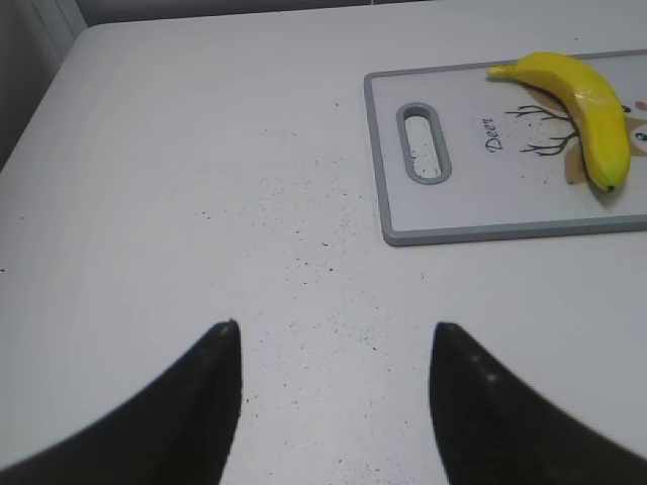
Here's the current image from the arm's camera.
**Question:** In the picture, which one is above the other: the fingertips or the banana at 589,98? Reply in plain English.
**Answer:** The banana at 589,98 appears above the fingertips in the picture.

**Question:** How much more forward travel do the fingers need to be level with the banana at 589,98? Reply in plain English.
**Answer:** The forward distance from the fingertips along the gripper's pointing direction to the banana at 589,98 is 34.3 cm.

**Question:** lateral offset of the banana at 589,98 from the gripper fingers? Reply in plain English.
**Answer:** The left-right offset of the banana at 589,98 with respect to the end effector is 22.5 cm right.

